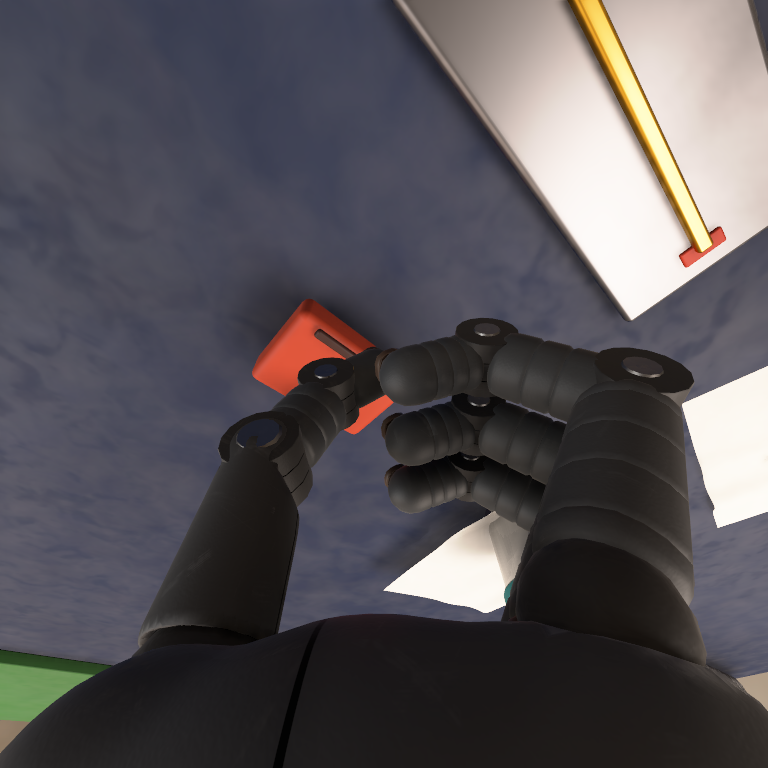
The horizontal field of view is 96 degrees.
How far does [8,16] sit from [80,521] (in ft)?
1.316

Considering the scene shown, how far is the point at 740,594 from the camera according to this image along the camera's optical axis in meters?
0.559

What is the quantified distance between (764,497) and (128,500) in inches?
26.82

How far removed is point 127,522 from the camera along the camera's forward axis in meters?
0.362

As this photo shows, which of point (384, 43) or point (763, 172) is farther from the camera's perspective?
point (763, 172)

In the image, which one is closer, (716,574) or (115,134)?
(115,134)

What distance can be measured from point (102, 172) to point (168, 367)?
12.0 centimetres

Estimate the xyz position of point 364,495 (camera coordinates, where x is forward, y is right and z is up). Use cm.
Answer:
(35.0, -2.0, -11.4)

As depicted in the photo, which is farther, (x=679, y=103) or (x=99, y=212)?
(x=99, y=212)

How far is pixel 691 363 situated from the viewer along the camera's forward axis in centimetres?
26.3

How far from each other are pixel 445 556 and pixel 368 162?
37.6 centimetres

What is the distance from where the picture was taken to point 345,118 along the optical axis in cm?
16.4

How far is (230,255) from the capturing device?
200 mm

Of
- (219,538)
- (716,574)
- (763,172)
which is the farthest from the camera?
(716,574)

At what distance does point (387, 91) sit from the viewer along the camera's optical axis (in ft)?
0.520

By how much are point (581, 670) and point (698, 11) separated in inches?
9.21

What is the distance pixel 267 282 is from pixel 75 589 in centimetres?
53.1

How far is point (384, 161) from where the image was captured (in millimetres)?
175

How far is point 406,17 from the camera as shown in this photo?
13.7 centimetres

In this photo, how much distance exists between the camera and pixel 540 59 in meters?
0.145

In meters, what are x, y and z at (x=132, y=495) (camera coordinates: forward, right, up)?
(0.334, -0.246, -0.109)

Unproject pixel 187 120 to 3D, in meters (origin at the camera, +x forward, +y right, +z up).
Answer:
(0.162, -0.093, 0.125)

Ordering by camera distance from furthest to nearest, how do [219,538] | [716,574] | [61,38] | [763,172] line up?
[716,574], [763,172], [61,38], [219,538]
